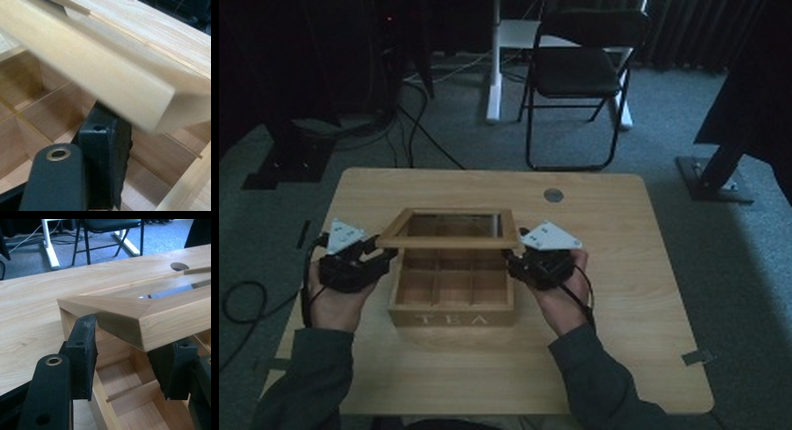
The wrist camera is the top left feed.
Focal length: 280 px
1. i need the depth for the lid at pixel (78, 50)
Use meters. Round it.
0.09 meters or so.
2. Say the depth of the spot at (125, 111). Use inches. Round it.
Looks like 3 inches.
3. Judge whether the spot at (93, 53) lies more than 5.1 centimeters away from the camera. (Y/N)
Y
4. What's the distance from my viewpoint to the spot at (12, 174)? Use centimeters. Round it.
The camera is 28 centimeters from the spot at (12, 174).
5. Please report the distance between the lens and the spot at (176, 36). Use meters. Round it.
Roughly 0.47 meters.
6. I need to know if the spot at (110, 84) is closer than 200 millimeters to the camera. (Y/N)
Y
